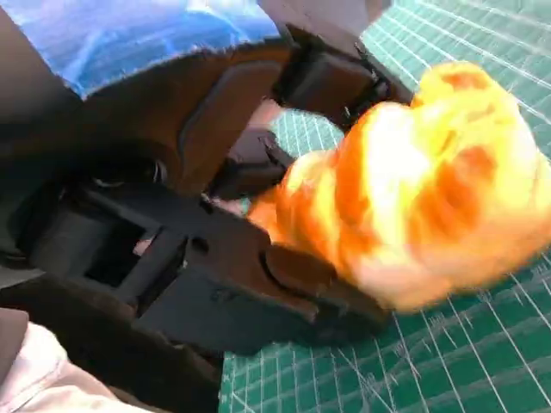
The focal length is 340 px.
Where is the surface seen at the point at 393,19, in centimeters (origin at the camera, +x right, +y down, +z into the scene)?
(9.2, -14.6, 25.8)

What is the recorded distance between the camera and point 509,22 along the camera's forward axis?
0.16m

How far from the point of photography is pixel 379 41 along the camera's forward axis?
0.26 m

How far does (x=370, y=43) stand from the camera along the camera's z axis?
0.27m

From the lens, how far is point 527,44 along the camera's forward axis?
0.465 feet

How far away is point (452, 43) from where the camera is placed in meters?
0.18

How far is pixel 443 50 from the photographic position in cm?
18.7

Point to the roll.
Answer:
(422, 190)

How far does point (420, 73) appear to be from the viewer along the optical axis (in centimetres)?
19.2

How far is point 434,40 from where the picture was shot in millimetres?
200

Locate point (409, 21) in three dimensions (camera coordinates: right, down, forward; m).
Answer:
(0.096, -0.133, 0.238)

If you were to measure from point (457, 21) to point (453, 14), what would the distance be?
0.01 metres
